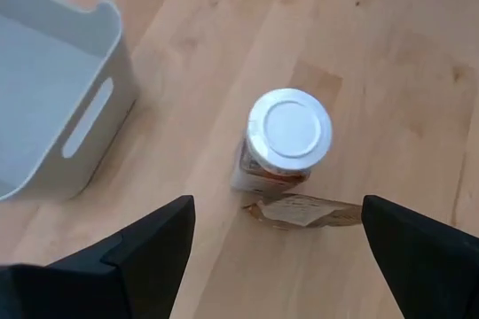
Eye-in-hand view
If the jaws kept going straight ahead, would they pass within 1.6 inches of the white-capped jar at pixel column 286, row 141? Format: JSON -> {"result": true}
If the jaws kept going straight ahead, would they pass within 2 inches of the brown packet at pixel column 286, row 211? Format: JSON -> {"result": true}
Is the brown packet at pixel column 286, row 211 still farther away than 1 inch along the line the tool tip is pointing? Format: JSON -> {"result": true}
